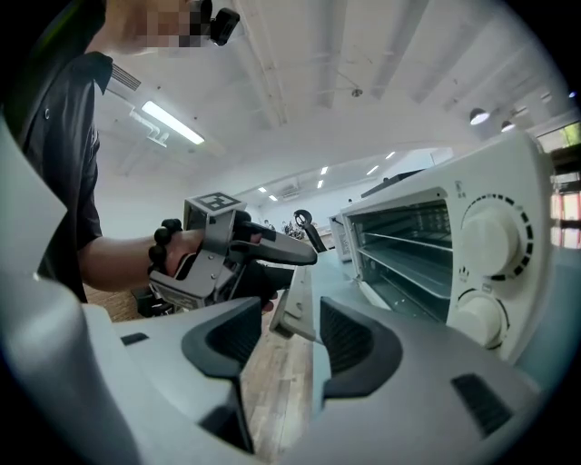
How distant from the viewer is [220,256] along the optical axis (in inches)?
5.30

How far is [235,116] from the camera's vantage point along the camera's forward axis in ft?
6.961

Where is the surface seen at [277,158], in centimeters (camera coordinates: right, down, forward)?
(-26.7, -159.7, 282.0)

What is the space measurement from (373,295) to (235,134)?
355.8 cm

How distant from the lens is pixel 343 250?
2.162 feet

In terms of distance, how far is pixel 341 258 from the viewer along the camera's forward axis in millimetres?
667

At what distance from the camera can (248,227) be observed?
16.5cm

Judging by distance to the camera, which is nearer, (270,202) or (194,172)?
(194,172)

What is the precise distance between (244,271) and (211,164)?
12.436 ft

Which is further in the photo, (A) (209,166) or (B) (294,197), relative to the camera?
(B) (294,197)

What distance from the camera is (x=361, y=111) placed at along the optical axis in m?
2.464

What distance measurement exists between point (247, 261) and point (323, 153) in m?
3.185

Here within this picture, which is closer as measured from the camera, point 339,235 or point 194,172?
point 339,235

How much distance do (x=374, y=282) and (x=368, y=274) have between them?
3.1 centimetres

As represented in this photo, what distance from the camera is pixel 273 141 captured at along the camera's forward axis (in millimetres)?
2781

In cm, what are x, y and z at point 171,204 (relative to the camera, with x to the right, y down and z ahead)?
(-269.0, -58.7, 252.0)

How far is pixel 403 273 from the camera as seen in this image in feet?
0.532

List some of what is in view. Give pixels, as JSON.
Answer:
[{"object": "oven", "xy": [453, 254]}, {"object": "door", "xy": [296, 308]}]
